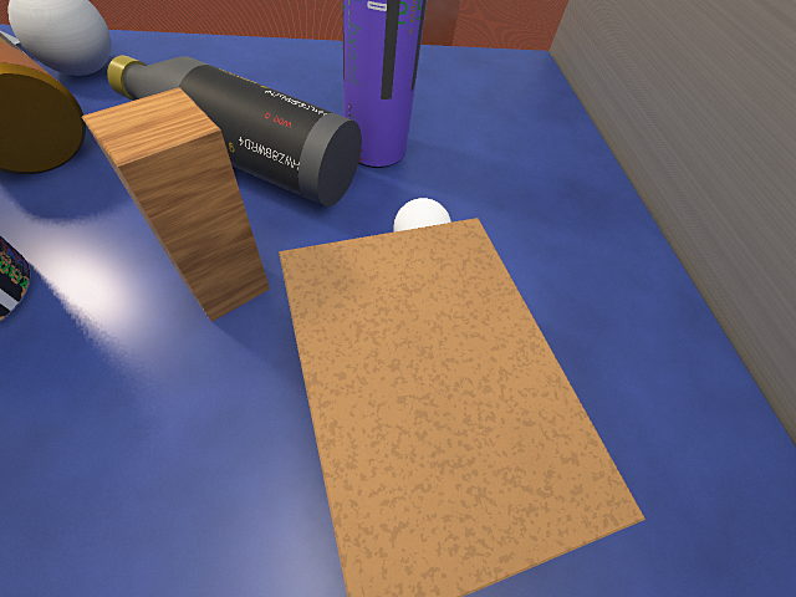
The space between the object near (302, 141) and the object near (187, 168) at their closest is 5.2cm.
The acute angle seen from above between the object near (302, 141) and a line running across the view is 26°.
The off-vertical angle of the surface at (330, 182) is 0°.
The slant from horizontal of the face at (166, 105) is 0°.
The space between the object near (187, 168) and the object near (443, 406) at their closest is 2.8cm.
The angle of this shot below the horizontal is 57°.
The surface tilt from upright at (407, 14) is 0°.
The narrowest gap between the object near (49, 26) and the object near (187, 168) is 24.0cm.
